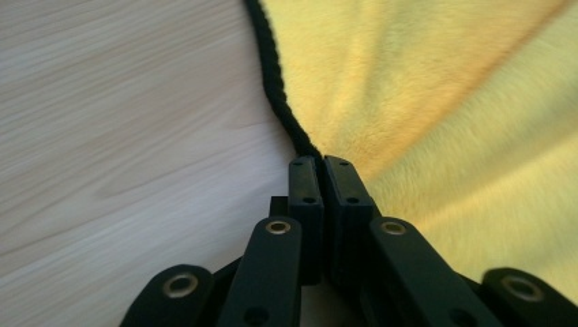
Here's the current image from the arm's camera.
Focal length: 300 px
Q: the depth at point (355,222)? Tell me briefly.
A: 7.7 centimeters from the camera.
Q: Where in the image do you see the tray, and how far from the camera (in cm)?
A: I can't spot any tray.
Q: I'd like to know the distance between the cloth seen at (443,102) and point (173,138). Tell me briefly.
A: I get 12.1 centimeters.
